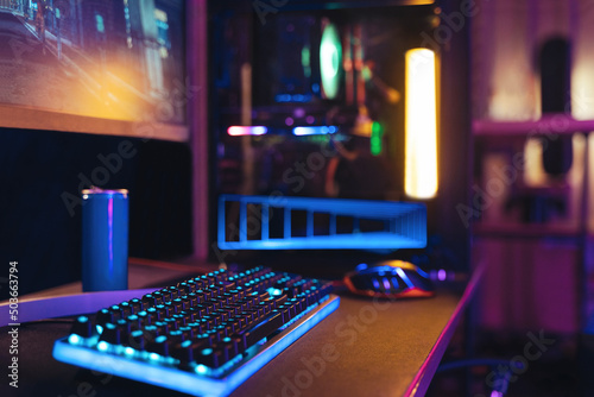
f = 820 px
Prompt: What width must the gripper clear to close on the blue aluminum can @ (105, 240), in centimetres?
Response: 6.1cm

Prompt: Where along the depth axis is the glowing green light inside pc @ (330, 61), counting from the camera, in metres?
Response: 1.347m

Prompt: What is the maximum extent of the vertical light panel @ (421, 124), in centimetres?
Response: 23.3cm

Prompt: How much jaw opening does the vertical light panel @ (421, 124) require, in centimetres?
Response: 4.8cm

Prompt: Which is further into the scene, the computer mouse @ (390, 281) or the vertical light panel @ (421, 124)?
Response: the vertical light panel

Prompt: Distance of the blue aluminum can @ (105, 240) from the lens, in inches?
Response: 43.2in

